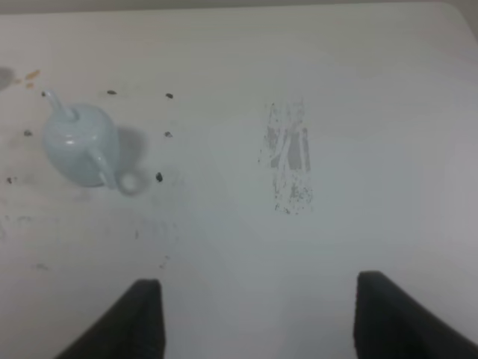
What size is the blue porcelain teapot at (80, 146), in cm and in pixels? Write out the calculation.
Actual size ~ 8.3 cm
Edge pixels: (80, 185), (82, 104)
Size in the image = sqrt((82 - 80)**2 + (185 - 104)**2) = 81 px
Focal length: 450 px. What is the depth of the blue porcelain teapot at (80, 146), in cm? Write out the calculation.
Depth = focal length * actual size / size in the image = 450 * 8.3 / 81 = 46.1 cm
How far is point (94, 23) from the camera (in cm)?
67.1
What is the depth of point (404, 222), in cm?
44.2
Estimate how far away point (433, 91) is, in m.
0.560
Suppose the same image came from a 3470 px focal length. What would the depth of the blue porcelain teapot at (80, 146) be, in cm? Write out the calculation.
Depth = focal length * actual size / size in the image = 3470 * 8.3 / 81 = 355.6 cm
